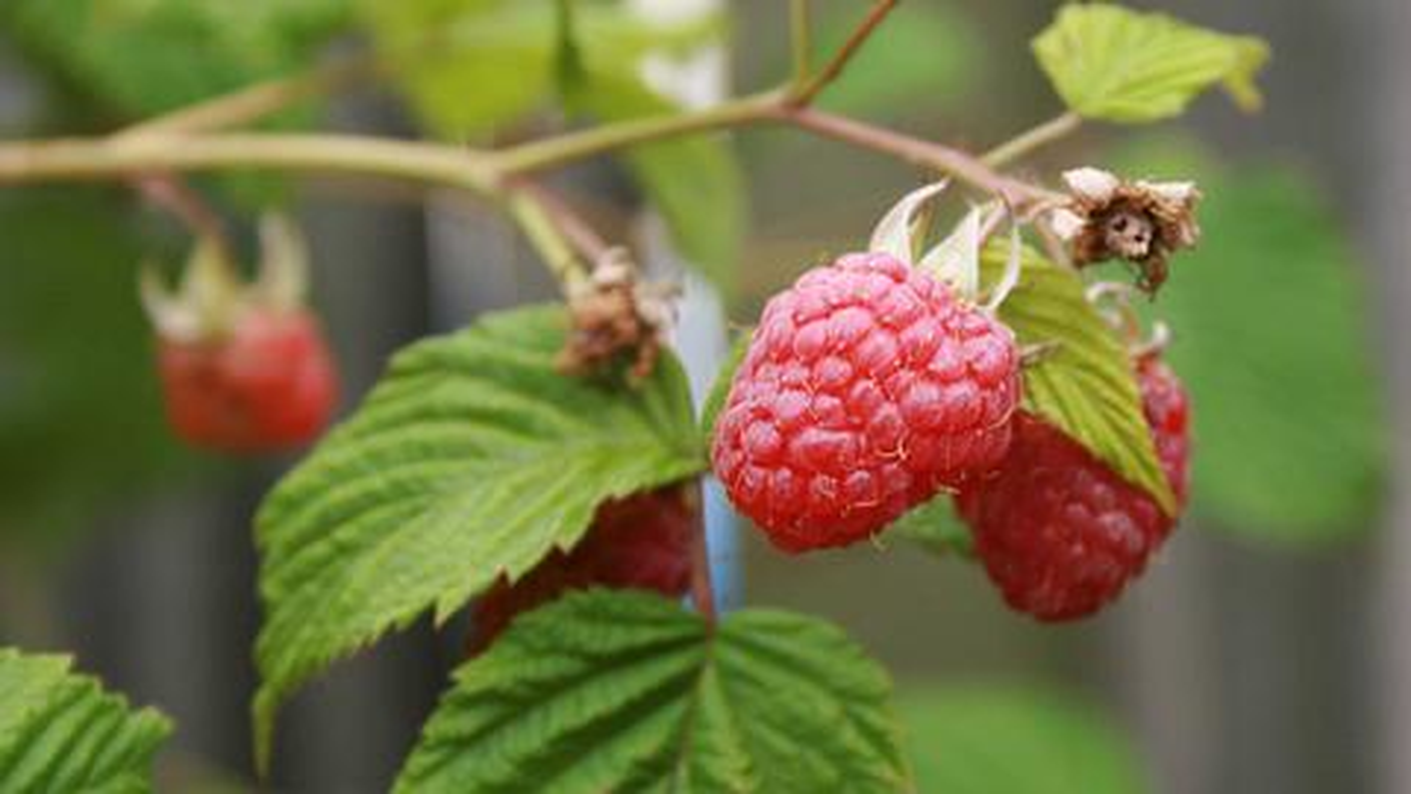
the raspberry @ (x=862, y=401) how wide 2.1 cm.
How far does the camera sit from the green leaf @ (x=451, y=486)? 25.7 cm.
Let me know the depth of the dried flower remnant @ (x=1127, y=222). 22.8 cm.
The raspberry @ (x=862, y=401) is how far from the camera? 22.6 cm.
